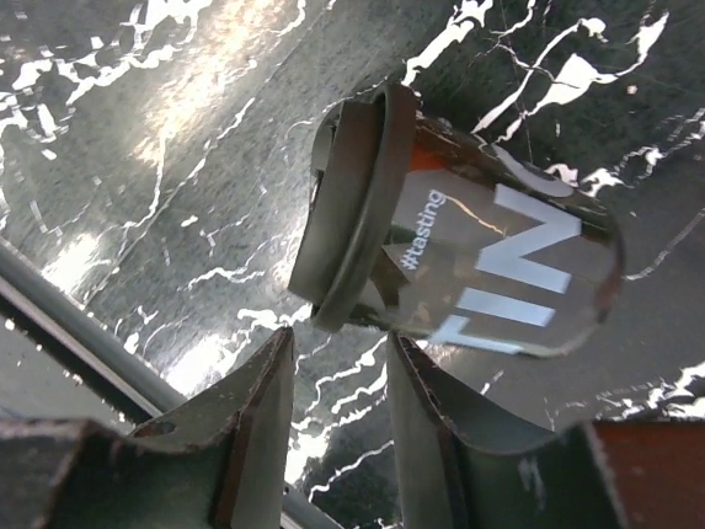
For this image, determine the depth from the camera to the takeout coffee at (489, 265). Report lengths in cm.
14.7 centimeters
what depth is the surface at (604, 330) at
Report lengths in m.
0.225 meters
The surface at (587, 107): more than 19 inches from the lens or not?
No
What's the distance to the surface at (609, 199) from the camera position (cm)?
20.4 centimeters
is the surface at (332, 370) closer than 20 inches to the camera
Yes
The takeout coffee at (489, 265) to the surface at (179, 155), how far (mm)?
156 millimeters
